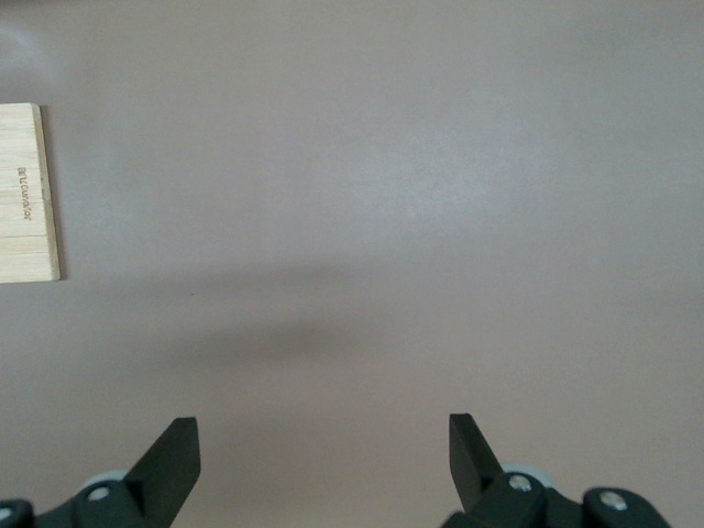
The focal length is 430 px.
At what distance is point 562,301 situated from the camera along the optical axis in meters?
0.585

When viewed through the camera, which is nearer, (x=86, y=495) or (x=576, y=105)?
(x=86, y=495)

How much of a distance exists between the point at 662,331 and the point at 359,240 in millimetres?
440

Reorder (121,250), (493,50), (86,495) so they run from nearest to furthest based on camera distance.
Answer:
(86,495)
(493,50)
(121,250)

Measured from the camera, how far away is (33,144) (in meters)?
0.561

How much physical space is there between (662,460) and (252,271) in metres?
0.643

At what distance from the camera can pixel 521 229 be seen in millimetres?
576

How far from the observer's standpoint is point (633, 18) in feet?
1.778

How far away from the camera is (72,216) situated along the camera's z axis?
0.587m

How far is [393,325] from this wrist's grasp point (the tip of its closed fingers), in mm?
436

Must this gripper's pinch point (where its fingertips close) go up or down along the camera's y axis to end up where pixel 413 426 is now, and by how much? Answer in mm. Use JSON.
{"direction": "down", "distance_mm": 170}

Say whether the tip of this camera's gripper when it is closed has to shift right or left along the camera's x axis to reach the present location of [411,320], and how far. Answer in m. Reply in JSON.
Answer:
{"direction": "right", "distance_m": 0.090}

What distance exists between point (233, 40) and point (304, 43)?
94 mm

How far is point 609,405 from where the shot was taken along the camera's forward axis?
0.598m

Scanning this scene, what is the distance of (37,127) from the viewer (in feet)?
1.857

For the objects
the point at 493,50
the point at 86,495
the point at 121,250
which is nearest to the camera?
the point at 86,495

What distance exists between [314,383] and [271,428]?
93 millimetres

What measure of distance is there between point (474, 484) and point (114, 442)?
0.664 m

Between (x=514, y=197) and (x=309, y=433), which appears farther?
(x=309, y=433)

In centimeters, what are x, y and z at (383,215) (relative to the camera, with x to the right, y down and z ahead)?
(3.9, -6.9, 57.9)

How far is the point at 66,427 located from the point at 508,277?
2.210 feet

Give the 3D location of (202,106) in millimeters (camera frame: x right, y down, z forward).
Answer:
(-204, -215, 569)

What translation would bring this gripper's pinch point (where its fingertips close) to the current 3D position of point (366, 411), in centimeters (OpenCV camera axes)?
(2.8, 14.9, 44.4)

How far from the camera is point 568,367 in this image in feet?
1.948

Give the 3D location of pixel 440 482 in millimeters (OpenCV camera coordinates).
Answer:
(125, 316, 616)

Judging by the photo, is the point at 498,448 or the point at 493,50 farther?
the point at 498,448

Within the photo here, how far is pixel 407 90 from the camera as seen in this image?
56.0 centimetres
